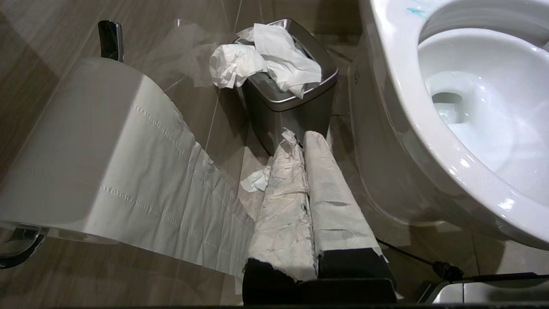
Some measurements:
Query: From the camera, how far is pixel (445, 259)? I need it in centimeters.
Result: Approx. 66.9 cm.
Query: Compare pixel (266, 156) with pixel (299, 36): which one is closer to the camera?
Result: Pixel (299, 36).
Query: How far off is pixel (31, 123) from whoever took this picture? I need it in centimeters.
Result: Approx. 19.8 cm.
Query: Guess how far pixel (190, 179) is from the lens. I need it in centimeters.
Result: Approx. 24.4 cm.
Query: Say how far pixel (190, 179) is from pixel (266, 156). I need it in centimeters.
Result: Approx. 59.0 cm.
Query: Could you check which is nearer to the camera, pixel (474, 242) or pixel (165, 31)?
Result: Pixel (165, 31).
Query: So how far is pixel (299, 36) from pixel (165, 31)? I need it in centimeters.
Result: Approx. 35.5 cm.
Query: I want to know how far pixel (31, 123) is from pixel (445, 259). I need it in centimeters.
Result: Approx. 80.0 cm.
